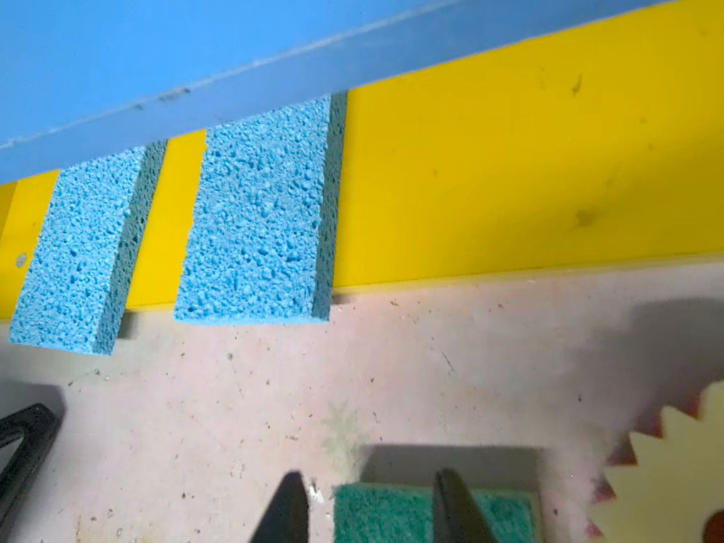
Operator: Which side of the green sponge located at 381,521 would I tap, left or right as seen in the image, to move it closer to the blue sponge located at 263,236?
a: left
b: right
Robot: b
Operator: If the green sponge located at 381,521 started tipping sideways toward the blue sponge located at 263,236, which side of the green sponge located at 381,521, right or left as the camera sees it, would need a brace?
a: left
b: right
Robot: a
